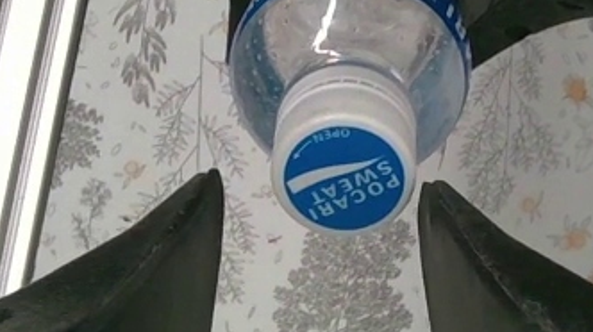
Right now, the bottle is 1.2 inches from the gripper tips.
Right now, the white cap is 0.6 inches from the gripper tips.
